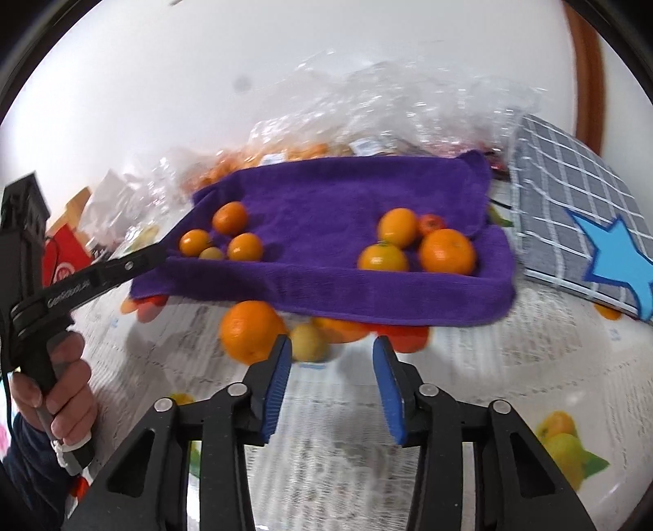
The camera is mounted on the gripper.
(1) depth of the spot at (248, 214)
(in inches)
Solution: Close to 11.9 inches.
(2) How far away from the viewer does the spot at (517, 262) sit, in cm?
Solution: 17.5 centimetres.
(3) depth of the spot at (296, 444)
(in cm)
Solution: 11.7 centimetres, roughly.
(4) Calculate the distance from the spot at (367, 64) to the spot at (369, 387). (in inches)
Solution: I'd say 19.0 inches.
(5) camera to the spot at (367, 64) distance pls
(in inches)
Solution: It's about 12.8 inches away.
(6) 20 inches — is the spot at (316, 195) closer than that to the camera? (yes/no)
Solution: yes
